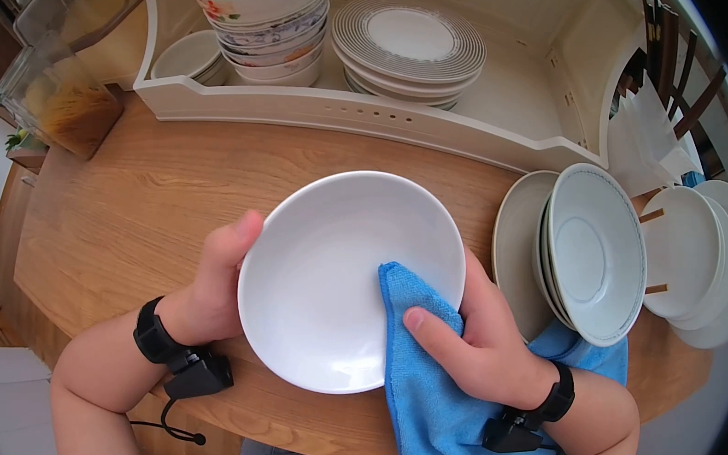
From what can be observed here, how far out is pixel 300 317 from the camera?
0.160 m

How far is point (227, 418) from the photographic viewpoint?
0.209 meters

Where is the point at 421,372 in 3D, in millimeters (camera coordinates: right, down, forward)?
(42, 100, 177)

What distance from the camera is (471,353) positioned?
0.537 ft

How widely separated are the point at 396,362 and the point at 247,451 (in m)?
0.460

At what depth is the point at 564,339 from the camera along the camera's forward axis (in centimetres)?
21.2

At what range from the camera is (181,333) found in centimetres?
16.8

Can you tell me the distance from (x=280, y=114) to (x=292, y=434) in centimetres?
32.7

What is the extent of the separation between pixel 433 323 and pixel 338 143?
20.3cm

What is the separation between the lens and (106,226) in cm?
24.7

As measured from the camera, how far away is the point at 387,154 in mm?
291

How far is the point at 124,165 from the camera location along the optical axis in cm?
27.1

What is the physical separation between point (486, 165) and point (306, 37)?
9.05 inches

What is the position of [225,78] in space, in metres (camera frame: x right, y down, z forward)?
(-0.169, -0.193, 0.293)

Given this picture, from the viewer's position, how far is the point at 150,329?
162 mm

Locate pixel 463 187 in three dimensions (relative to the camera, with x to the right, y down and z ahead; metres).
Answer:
(0.107, -0.043, 0.288)

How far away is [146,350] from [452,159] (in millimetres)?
345

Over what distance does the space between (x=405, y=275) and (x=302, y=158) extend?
0.166 m
